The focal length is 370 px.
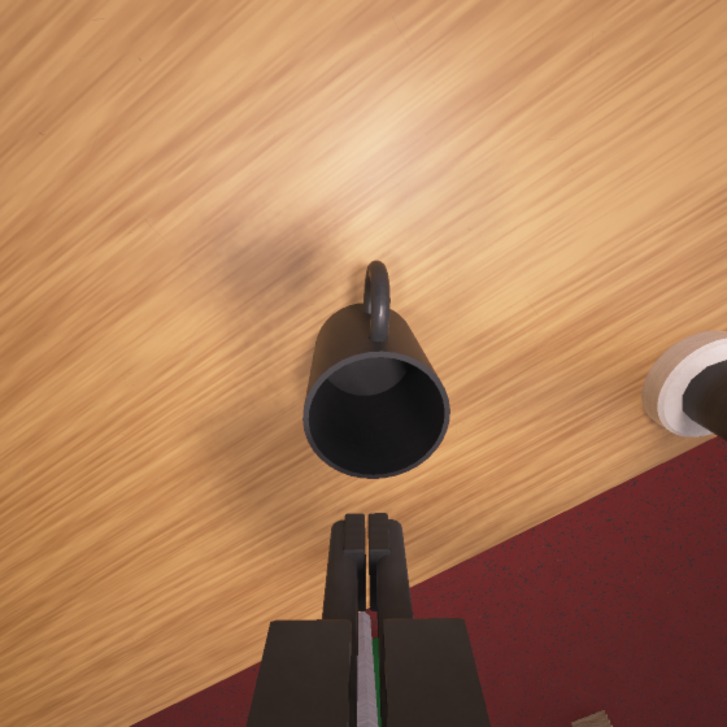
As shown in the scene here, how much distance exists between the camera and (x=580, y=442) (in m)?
0.33

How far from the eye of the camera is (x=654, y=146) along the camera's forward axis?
0.24m

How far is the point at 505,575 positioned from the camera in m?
1.43

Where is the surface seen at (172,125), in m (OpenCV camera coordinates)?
(-0.114, -0.142, 0.218)

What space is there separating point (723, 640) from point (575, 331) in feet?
8.01

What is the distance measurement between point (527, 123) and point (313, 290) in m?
0.17

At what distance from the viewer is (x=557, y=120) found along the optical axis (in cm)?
22.9

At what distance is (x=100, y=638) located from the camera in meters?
0.39

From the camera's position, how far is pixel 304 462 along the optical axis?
1.049 feet

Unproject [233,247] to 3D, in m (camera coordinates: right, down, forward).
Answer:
(-0.088, -0.078, 0.247)

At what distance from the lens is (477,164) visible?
0.24 m

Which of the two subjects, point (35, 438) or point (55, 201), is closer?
point (55, 201)

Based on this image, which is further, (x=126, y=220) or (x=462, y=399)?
(x=462, y=399)

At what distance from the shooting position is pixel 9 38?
0.20 meters

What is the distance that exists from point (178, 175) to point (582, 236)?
27.3 cm

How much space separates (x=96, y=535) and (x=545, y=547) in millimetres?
1497

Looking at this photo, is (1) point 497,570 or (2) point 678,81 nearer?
(2) point 678,81
